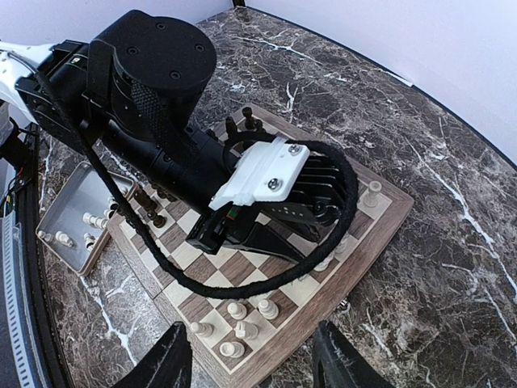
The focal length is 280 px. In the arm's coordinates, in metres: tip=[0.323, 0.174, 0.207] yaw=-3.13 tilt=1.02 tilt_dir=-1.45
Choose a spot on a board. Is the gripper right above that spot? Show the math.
Board: pixel (305, 301)
Going straight down, the gripper lands at: (282, 344)
Gap right in the image ~ 0.023 m
Gap up in the image ~ 0.042 m
Image right, in the arm's axes = (cos(yaw), sin(yaw)) = (cos(-3.13), sin(-3.13)) = (-1.000, -0.012)
Image up, in the arm's axes = (-sin(yaw), cos(yaw)) = (0.012, -1.000)
Move = gap right * image right + gap up * image up = 0.023 * (-1.000, -0.012) + 0.042 * (0.012, -1.000) = (-0.022, -0.042) m
Goal = tip + move = (0.323, 0.174) + (-0.022, -0.042) = (0.301, 0.132) m
Length of the move = sqrt((-0.022)**2 + (-0.042)**2) = 0.047 m
Lined up (within 0.02 m)? 0.047 >= 0.02, so no
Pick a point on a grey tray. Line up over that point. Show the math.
Grey tray: pixel (83, 194)
Going straight down, the gripper lands at: (282, 344)
Gap right in the image ~ -0.335 m
Gap up in the image ~ 0.224 m
Image right, in the arm's axes = (cos(yaw), sin(yaw)) = (cos(-3.13), sin(-3.13)) = (-1.000, -0.012)
Image up, in the arm's axes = (-sin(yaw), cos(yaw)) = (0.012, -1.000)
Move = gap right * image right + gap up * image up = -0.335 * (-1.000, -0.012) + 0.224 * (0.012, -1.000) = (0.338, -0.220) m
Goal = tip + move = (0.323, 0.174) + (0.338, -0.220) = (0.661, -0.046) m
Length of the move = sqrt(0.338**2 + (-0.220)**2) = 0.403 m
Lined up already (within 0.02 m)? 0.403 >= 0.02, so no
